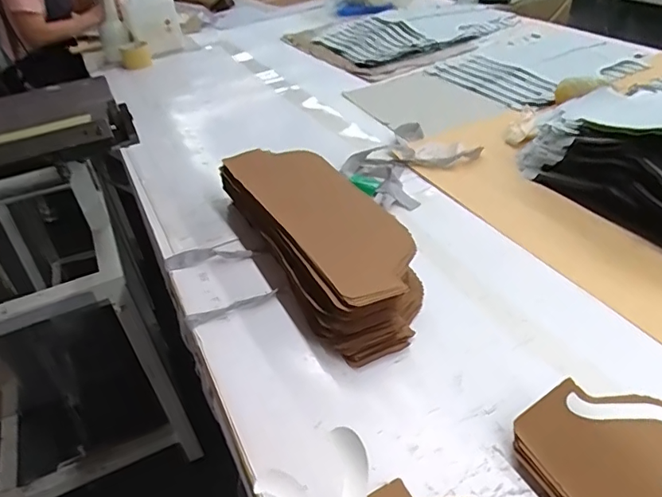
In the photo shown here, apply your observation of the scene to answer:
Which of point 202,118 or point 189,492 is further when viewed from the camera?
point 202,118

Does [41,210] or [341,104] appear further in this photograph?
[41,210]

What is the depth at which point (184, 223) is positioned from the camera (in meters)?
0.769

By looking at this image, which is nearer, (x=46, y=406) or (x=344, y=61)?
(x=46, y=406)

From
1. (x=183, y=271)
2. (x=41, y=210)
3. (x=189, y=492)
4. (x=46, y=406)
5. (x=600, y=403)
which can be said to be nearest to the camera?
(x=600, y=403)

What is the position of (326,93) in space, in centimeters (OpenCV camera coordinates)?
(-1.1, -38.9, 125.8)

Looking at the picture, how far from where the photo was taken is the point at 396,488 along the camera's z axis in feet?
1.453

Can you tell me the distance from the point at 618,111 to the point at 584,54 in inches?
23.32

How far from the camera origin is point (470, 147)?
901 millimetres

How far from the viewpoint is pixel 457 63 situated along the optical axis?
4.168 ft

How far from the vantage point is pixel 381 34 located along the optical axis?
143.4cm

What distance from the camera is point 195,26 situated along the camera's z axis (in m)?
1.522

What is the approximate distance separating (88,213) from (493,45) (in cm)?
109.7

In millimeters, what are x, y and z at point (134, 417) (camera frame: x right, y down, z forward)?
(-473, 408, 1207)

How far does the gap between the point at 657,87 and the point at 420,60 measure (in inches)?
22.97

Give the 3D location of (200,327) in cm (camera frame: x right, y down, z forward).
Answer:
(-16.1, 9.8, 61.7)

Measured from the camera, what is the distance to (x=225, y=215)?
0.838 m

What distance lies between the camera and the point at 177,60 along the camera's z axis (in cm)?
126.1

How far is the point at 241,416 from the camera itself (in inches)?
21.18

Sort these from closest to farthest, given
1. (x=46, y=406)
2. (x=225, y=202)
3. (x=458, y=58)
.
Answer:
1. (x=225, y=202)
2. (x=46, y=406)
3. (x=458, y=58)

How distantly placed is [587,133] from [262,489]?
27.67 inches

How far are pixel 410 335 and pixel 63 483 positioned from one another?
0.902 metres

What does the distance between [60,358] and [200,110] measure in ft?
2.214
